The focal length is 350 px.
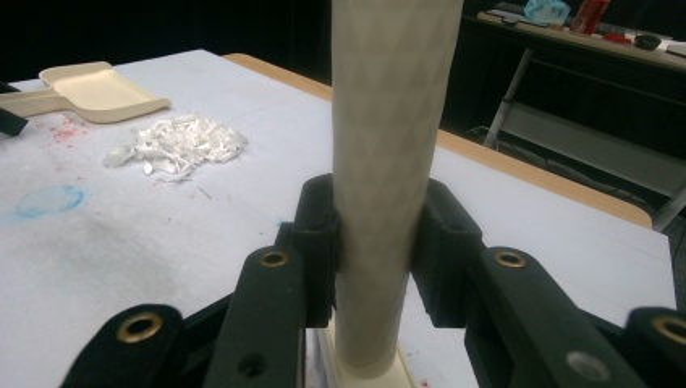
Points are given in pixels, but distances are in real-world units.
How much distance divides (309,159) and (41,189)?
0.266m

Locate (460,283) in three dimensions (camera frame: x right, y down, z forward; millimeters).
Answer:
(27, 21, 81)

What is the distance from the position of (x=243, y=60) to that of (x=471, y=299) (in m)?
0.757

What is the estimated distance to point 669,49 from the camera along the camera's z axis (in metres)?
1.016

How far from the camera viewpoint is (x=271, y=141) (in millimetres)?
450

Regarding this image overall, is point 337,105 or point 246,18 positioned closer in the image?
point 337,105

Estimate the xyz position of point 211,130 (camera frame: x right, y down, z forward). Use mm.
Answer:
(-155, -78, 418)

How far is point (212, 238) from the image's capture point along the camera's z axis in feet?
1.001

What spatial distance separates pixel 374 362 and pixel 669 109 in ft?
5.410

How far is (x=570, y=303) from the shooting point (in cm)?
6.0

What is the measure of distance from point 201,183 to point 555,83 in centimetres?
154.3

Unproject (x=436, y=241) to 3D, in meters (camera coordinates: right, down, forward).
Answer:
(0.022, 0.011, 0.080)

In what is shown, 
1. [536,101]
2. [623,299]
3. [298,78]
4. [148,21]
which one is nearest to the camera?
[623,299]

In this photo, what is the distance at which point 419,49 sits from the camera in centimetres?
6.3

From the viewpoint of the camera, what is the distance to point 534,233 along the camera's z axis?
36.6 cm

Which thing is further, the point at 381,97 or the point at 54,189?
the point at 54,189

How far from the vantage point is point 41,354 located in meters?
0.212

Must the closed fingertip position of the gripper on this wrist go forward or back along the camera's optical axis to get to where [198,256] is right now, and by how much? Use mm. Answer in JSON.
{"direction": "forward", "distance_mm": 176}

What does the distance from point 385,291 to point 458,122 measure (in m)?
1.879

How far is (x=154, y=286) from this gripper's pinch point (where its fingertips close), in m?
0.218

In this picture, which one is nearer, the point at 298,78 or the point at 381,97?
the point at 381,97

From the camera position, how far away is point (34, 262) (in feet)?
0.862

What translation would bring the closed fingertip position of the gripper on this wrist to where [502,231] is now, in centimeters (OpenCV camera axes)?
(15.7, 3.0, 24.9)

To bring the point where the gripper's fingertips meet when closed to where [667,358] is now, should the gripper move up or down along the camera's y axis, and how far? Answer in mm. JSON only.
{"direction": "down", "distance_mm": 17}

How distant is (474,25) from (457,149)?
2.460 feet

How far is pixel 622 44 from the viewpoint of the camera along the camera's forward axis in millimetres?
1019

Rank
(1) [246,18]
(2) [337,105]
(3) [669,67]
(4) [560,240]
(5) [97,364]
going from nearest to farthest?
(5) [97,364]
(2) [337,105]
(4) [560,240]
(3) [669,67]
(1) [246,18]
